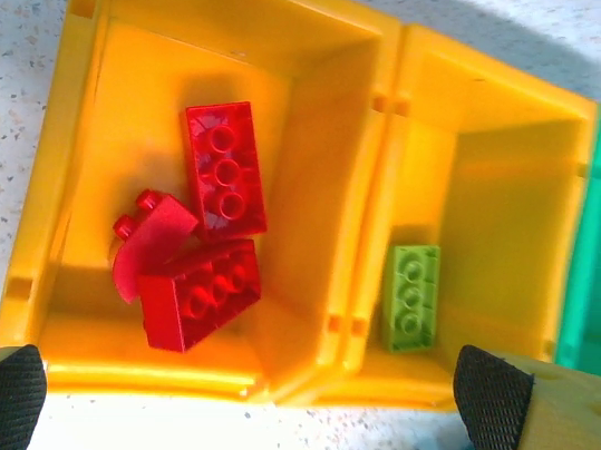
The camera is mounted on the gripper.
How far does the arm still need to advance before the fingertips are even with the red lego @ [197, 291] in cm?
8.0 centimetres or so.

Is the gripper pointing at the red lego @ [197, 291] tightly enough, meaning within 1.9 centimetres?
No.

